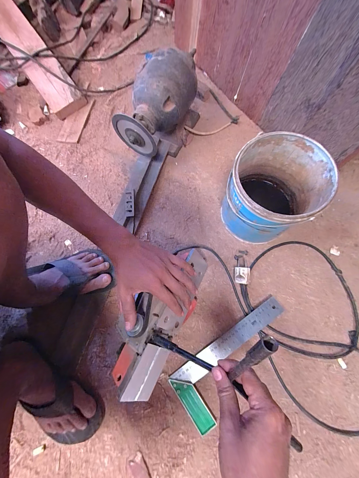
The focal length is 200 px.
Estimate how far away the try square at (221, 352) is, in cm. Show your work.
Edges: (176, 394), (283, 308)
Actual span ≈ 30.3 cm
Span in pixels = sqrt((283 - 176)^2 + (394 - 308)^2) = 137 px
Depth = focal length * actual span / span in pixels = 200 * 30.3 / 137 = 44.2 cm
